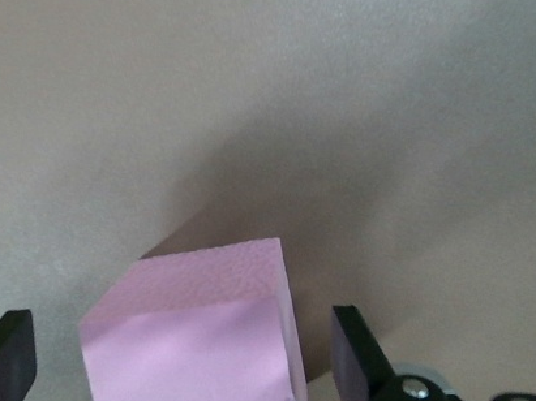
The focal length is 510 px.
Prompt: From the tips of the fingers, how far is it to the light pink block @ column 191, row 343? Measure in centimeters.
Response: 2.5 cm from the fingertips.

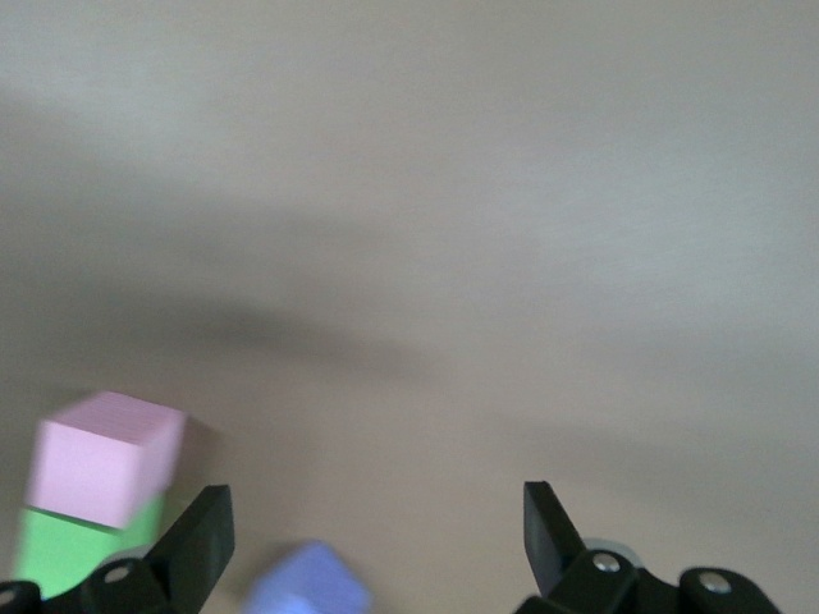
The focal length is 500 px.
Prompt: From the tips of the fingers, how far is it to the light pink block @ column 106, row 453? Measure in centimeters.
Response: 22.0 cm from the fingertips.

